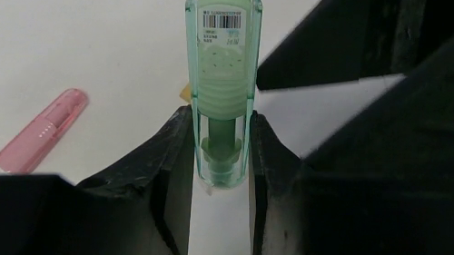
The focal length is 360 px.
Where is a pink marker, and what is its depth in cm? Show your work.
Position in the image: (24, 153)
Edge pixels: (33, 120), (55, 143)
Size in the image = sqrt((55 - 33)**2 + (143 - 120)**2) = 32 px
Real size ~ 2.6 cm
Distance from the camera = focal length * real size / size in the image = 360 * 2.6 / 32 = 29.2 cm
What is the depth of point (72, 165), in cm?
30.0
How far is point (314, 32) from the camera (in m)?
0.160
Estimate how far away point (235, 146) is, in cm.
14.6
